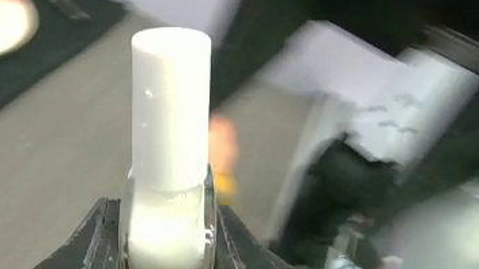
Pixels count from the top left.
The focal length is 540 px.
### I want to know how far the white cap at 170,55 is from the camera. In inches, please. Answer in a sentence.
Looking through the camera, the white cap at 170,55 is about 3.7 inches away.

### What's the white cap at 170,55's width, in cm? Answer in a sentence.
Width-wise, the white cap at 170,55 comes in at 1.5 centimetres.

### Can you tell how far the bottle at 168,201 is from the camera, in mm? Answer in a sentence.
Measured from the camera, the bottle at 168,201 is 110 millimetres away.

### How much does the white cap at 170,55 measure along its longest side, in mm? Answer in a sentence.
In the real world, the longest dimension of the white cap at 170,55 is about 32 millimetres.

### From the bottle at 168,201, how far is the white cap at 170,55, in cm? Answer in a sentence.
As the crow flies, the bottle at 168,201 to the white cap at 170,55 is 3.2 centimetres.

